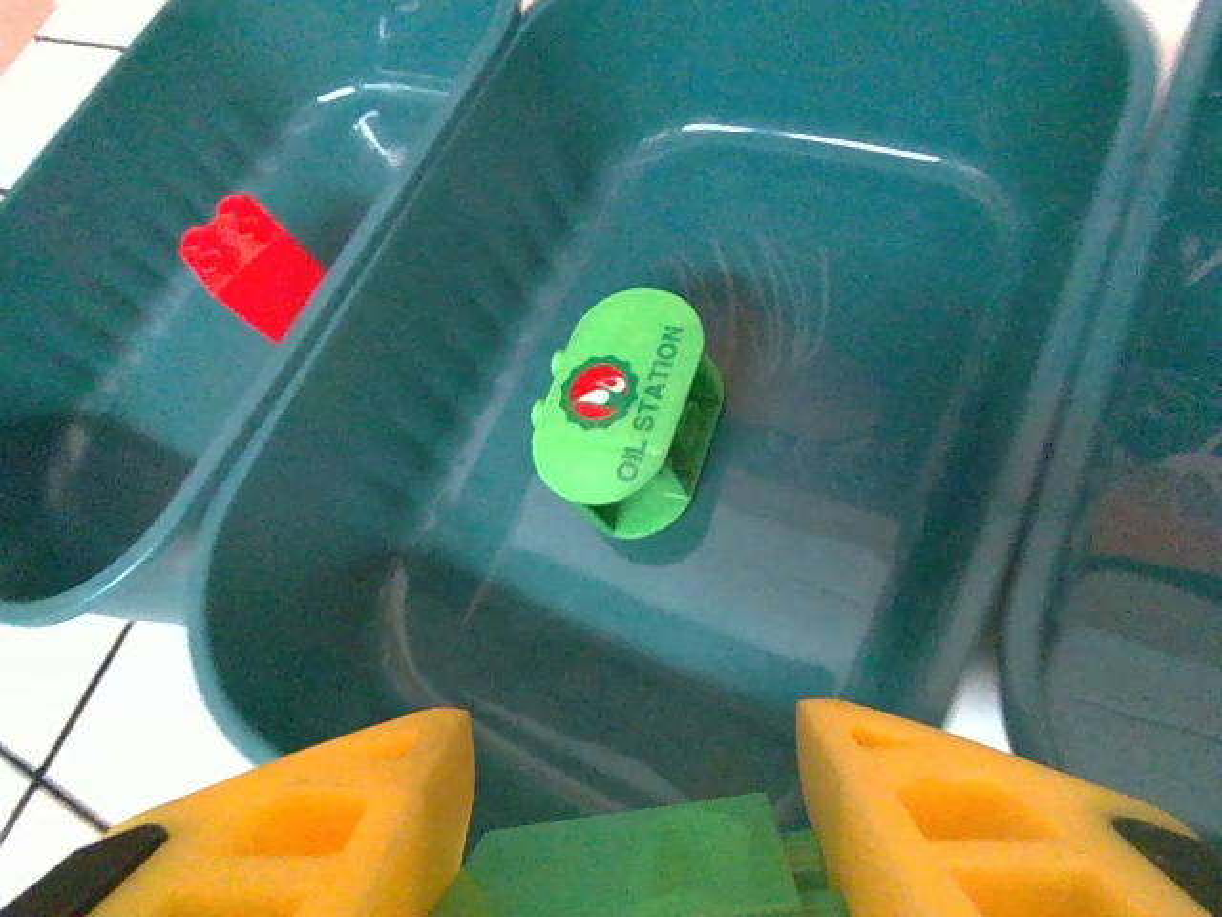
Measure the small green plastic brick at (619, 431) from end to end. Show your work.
Physical size ≈ 6.5 cm
Opposite edges: (590, 520), (666, 292)
Apparent size = √((666 − 590)² + (520 − 292)²) = 240 px
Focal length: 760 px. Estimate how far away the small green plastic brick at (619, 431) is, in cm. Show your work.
Depth = focal length × physical size ÷ apparent size = 760 × 6.5 ÷ 240 = 20.6 cm
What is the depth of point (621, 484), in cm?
18.8
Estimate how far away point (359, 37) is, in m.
0.297
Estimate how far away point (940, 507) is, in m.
0.191
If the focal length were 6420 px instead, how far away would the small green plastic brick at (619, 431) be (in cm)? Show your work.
Depth = focal length × physical size ÷ apparent size = 6420 × 6.5 ÷ 240 = 173.9 cm
